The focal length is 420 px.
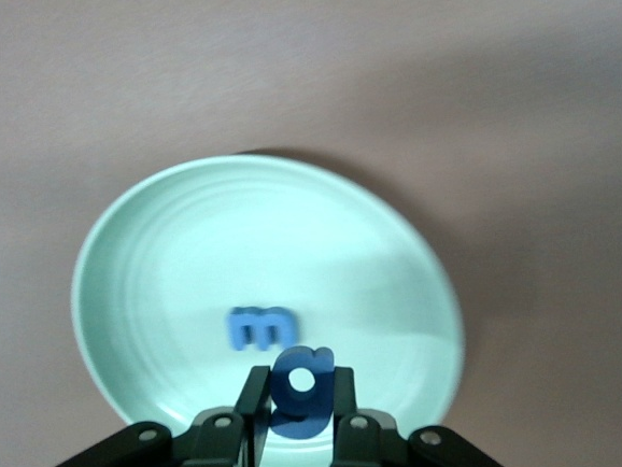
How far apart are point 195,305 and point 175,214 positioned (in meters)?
0.054

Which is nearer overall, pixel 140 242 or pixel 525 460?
pixel 140 242

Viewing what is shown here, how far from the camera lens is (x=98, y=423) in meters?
0.286

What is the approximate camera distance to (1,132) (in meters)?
0.222

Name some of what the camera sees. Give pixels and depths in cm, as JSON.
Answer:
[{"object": "green plate", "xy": [248, 229], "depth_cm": 21.4}]

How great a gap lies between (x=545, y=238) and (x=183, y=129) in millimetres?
184

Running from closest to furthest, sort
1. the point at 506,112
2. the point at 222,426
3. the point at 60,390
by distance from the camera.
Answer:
1. the point at 222,426
2. the point at 506,112
3. the point at 60,390

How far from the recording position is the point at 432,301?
19.6 cm

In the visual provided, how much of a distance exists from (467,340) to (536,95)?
12.7cm

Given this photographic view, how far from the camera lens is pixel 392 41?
17.9cm

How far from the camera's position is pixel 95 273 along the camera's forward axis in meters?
0.220

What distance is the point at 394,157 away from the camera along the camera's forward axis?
19.5 cm

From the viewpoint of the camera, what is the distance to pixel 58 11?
19.7 cm

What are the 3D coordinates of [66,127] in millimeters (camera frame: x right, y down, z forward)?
(-124, -53, 216)

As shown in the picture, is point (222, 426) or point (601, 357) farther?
point (601, 357)

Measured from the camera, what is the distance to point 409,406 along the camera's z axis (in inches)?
8.73

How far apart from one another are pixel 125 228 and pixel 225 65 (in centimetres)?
9.4

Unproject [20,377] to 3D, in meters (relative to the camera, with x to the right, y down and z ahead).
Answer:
(-0.194, 0.096, 0.281)
